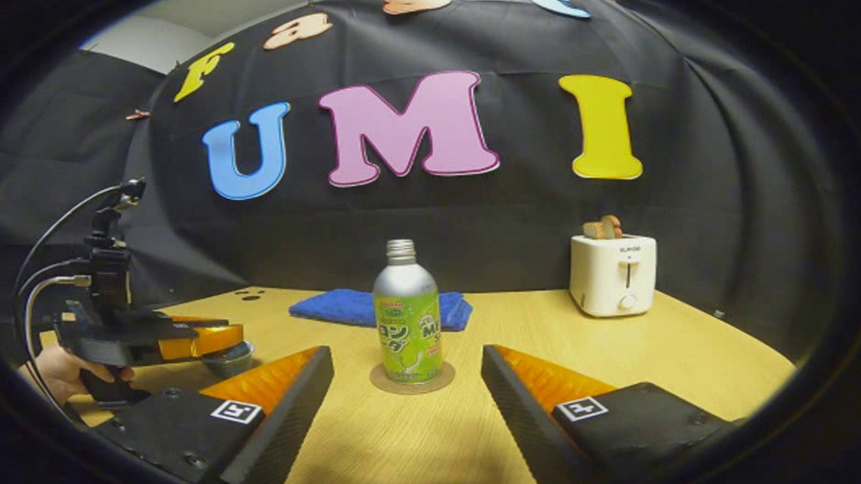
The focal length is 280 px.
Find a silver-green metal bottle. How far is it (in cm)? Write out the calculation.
Location: (408, 319)
Opposite edges: (375, 315), (440, 308)
Size in pixels = √((440 − 375)² + (315 − 308)²) = 65 px
Physical size ≈ 6.4 cm
Depth = focal length × physical size ÷ size in pixels = 280 × 6.4 ÷ 65 = 27.6 cm
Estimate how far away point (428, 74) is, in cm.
46.1
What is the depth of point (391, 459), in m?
0.158
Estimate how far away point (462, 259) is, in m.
0.593
